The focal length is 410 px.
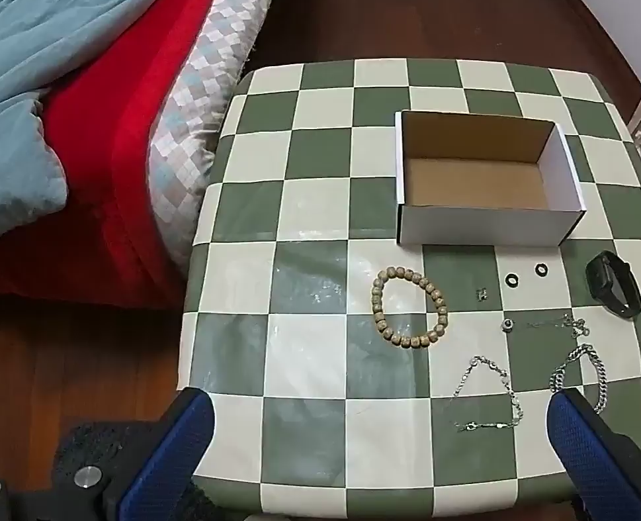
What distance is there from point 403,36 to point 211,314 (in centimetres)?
127.3

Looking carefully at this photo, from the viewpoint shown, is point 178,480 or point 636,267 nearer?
point 178,480

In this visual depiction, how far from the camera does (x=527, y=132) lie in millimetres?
390

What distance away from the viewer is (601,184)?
1.334 feet

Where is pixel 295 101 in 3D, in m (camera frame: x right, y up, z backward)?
(-0.039, 0.215, -0.523)

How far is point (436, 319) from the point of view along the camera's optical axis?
0.37 metres

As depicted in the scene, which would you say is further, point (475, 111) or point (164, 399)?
point (164, 399)

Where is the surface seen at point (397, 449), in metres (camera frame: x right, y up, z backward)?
(0.063, -0.163, -0.319)

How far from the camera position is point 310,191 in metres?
0.45

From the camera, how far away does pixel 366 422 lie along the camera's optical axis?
33.4 centimetres

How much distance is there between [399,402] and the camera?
33.8 centimetres

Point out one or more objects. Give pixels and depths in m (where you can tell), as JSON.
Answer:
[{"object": "wooden bead bracelet", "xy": [409, 308]}, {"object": "black wristband", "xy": [613, 283], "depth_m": 0.350}, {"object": "open cardboard box", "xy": [482, 224], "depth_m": 0.358}]

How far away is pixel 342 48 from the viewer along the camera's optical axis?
4.141 feet

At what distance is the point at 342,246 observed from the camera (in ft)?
1.36

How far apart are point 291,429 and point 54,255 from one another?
528mm

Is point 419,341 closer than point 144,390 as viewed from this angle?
Yes

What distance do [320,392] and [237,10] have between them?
0.71 metres

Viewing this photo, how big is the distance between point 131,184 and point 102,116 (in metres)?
0.13
